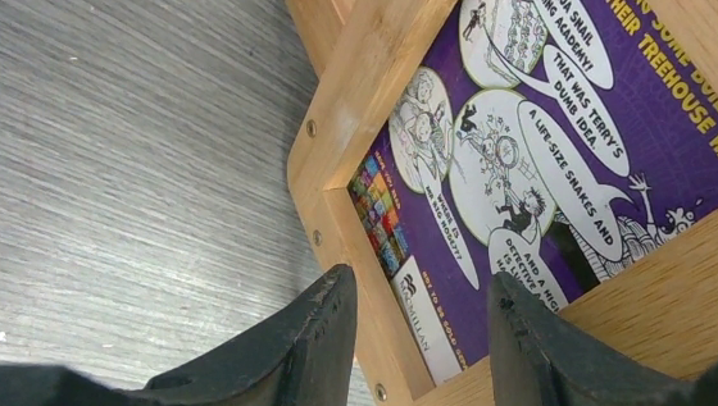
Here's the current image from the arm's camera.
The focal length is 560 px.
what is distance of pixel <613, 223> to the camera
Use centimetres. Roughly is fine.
Maybe 12cm.
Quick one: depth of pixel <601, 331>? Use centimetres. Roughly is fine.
Estimated at 11cm.
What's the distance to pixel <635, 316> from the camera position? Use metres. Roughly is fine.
Its depth is about 0.10m.
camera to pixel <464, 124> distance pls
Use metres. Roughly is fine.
Estimated at 0.16m.
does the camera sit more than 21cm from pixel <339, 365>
No.
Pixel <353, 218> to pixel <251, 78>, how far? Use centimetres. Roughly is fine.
Somewhere around 8cm.
